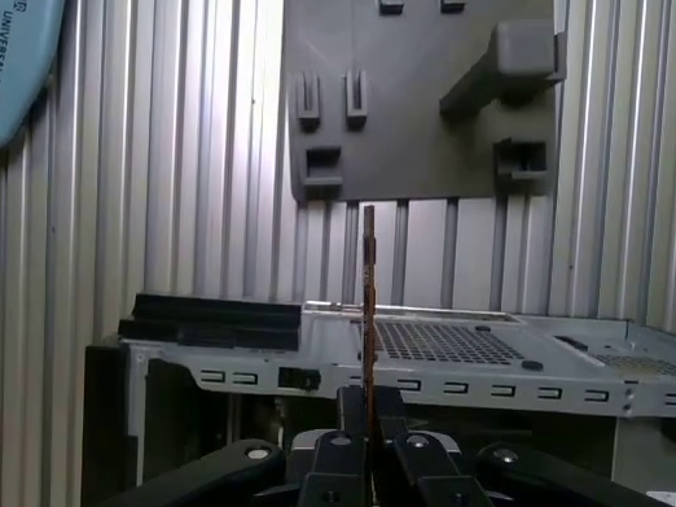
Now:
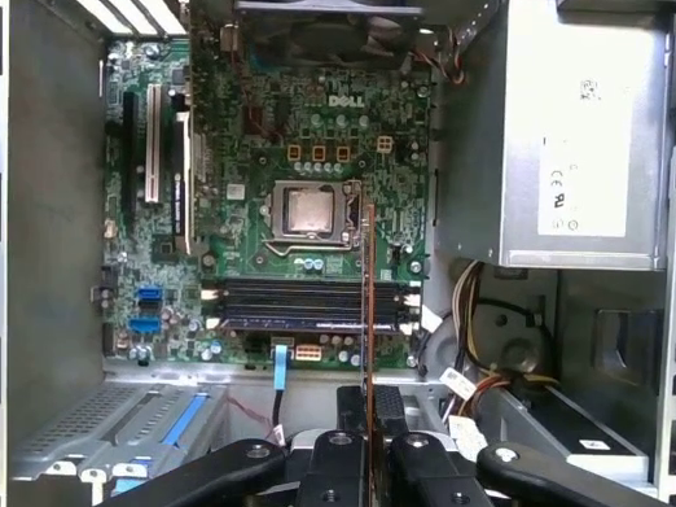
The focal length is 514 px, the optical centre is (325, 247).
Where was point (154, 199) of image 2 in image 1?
hidden
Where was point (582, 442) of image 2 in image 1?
out of view
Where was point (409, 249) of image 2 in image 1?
out of view
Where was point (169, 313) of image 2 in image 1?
out of view
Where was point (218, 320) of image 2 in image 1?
out of view
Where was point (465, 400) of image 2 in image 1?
out of view
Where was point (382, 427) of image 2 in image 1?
on the gripper
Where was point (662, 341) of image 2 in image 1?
out of view
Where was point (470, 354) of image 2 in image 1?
out of view
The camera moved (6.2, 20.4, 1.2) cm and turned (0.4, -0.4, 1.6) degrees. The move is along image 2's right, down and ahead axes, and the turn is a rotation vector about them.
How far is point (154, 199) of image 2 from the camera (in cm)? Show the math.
Same point in image 1: hidden, so can't triangulate
Depth by eye ~ 37.4 cm
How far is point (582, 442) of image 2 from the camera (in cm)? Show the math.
Same point in image 1: out of view, so can't triangulate
Depth by eye ~ 26.5 cm
